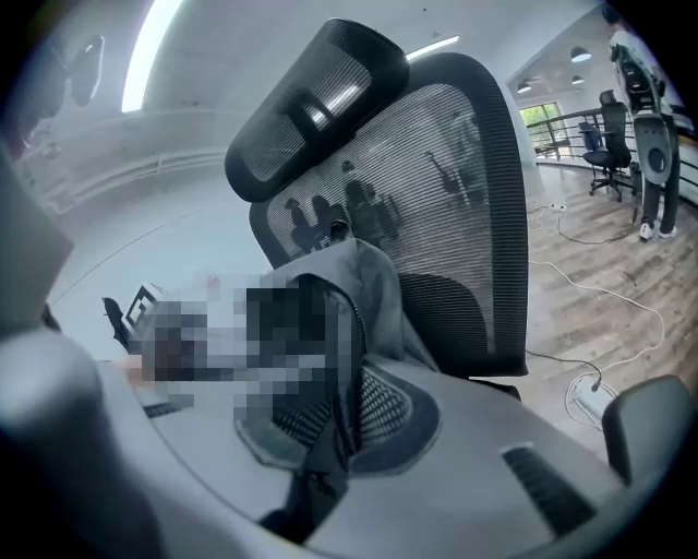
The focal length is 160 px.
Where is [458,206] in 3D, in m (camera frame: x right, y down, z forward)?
(0.137, -0.087, 0.175)

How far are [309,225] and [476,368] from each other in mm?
413

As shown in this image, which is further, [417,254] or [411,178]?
[417,254]

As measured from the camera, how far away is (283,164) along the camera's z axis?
26.1 cm

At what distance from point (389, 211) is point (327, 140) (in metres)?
0.16

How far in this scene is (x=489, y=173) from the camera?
13.9 cm

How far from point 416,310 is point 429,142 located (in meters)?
0.24

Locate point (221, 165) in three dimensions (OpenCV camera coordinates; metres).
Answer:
(-2.229, -1.954, 2.140)

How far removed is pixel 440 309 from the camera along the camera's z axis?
235 mm

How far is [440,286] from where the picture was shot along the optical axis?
0.22m

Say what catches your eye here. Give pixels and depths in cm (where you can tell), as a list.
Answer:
- bag (371, 288)
- backrest (459, 175): 15.9 cm

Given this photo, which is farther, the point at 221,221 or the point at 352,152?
the point at 221,221

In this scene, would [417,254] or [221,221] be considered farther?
[221,221]

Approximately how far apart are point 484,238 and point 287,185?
345 mm

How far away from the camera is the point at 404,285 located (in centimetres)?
25.3

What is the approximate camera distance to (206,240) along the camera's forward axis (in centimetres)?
187.5

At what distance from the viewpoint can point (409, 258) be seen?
0.768 feet

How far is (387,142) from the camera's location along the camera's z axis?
18.5cm
